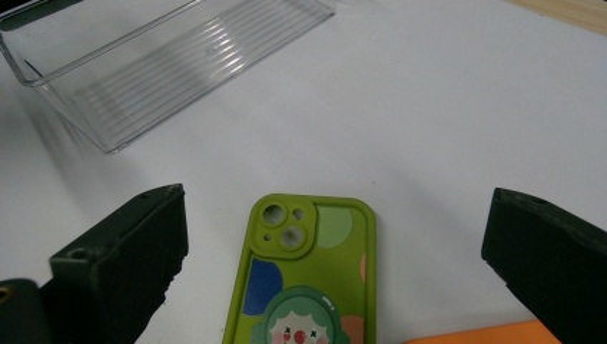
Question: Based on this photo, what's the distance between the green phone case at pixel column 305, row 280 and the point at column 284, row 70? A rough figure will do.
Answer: 0.18 meters.

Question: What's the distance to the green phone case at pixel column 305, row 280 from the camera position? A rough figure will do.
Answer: 0.17 meters.

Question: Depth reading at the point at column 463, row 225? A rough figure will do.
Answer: 0.19 meters.

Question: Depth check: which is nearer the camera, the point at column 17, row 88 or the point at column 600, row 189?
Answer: The point at column 600, row 189.

